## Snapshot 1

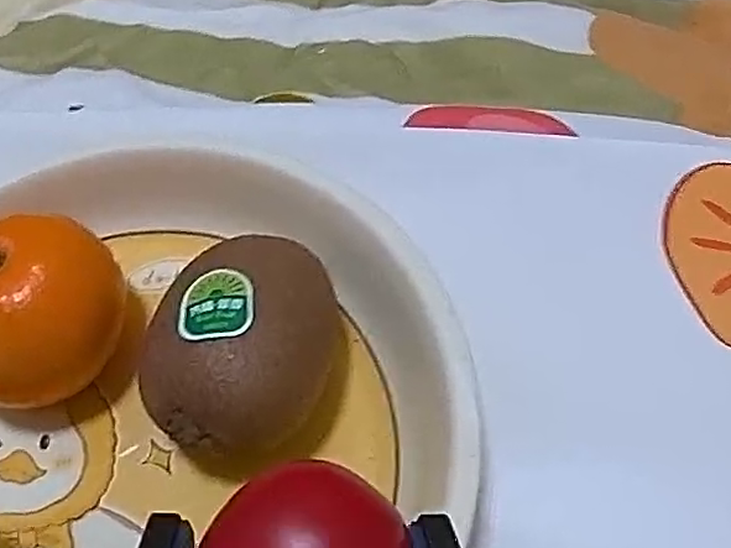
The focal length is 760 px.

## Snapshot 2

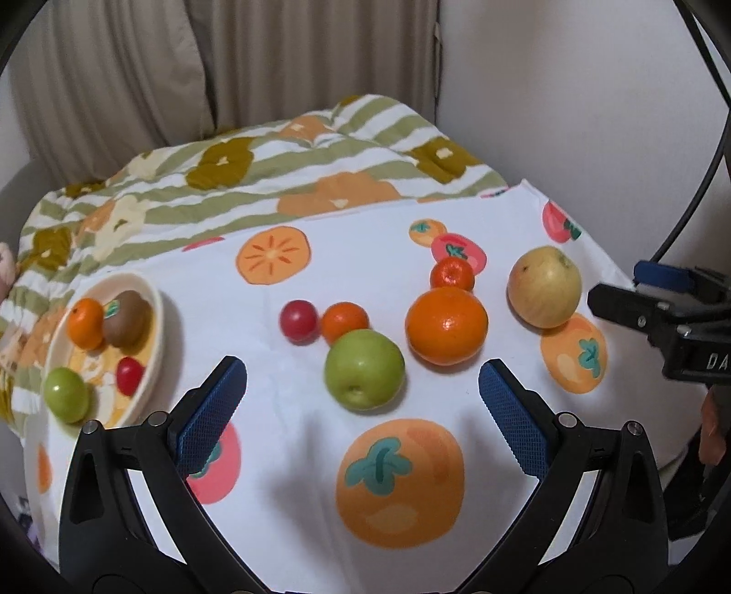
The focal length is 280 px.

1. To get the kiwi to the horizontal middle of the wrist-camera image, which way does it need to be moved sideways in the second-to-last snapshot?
Right.
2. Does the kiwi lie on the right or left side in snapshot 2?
Left.
